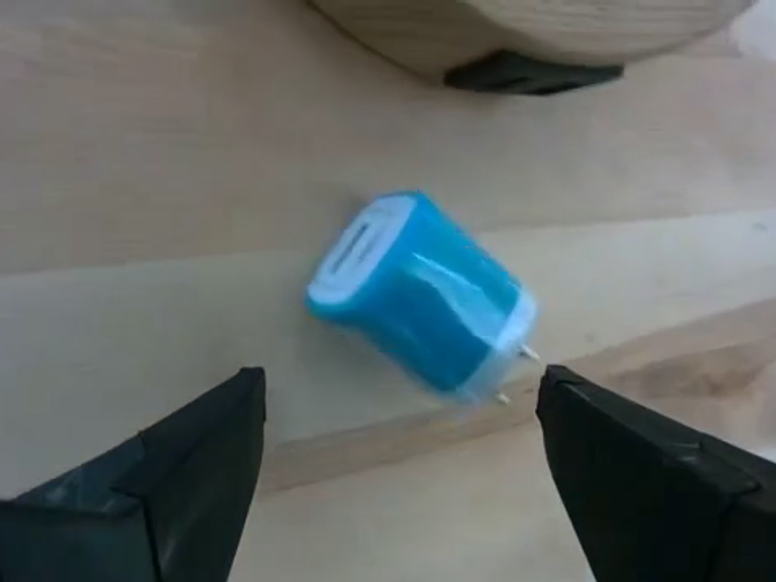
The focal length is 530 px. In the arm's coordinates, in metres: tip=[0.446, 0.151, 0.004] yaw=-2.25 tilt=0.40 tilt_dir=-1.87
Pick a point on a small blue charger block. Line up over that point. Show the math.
Small blue charger block: at (411, 285)
Going straight down, the gripper lands at: (379, 367)
Gap right in the image ≈ -0.005 m, after correcting for the viewing angle (in raw pixels, the point is right of the landing spot)
Gap up in the image ≈ 0.024 m
Image right, in the arm's axes = (cos(yaw), sin(yaw)) = (cos(-2.25), sin(-2.25)) = (-0.628, -0.778)
Image up, in the arm's axes = (-sin(yaw), cos(yaw)) = (0.778, -0.628)
Move = gap right × image right + gap up × image up = -0.005 × (-0.628, -0.778) + 0.024 × (0.778, -0.628) = (0.022, -0.011) m
New position = tip + move = (0.446, 0.151) + (0.022, -0.011) = (0.468, 0.140) m
Length of the move = √(0.022² + (-0.011)²) = 0.025 m
Lined up to begin with (within 0.02 m)? 0.025 ≥ 0.02, so no
